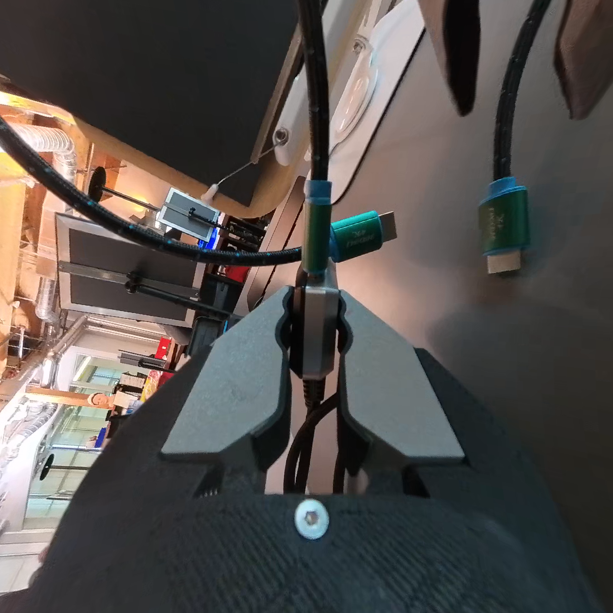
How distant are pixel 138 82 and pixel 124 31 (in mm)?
42

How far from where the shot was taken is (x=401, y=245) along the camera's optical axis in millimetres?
210

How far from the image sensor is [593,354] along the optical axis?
0.320 feet

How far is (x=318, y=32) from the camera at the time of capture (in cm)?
8.9

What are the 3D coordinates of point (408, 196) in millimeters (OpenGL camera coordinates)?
(78, 84, -222)

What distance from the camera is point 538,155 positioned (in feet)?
0.457

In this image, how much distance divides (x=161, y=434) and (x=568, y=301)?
0.146 meters

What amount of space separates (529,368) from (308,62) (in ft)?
0.447

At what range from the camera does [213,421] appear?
70 mm

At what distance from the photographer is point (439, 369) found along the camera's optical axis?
0.275 ft

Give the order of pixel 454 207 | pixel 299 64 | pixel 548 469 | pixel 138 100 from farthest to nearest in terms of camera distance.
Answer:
pixel 138 100 > pixel 299 64 > pixel 454 207 > pixel 548 469

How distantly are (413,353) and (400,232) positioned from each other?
14.8 cm

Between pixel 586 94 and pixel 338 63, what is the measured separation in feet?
0.669

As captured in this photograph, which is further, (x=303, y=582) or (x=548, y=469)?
(x=548, y=469)

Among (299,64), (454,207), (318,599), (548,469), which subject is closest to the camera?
(318,599)

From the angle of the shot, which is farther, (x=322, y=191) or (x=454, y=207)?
(x=454, y=207)

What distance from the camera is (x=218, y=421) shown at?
7.0cm

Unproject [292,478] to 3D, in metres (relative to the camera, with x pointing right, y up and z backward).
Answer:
(-0.007, -0.090, -0.147)

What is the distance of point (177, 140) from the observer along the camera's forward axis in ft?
0.873

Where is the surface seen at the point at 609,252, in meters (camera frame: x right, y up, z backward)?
(0.111, 0.019, -0.103)

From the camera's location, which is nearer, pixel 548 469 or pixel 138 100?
pixel 548 469

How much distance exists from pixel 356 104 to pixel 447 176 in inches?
8.61

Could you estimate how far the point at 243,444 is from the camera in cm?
6.5
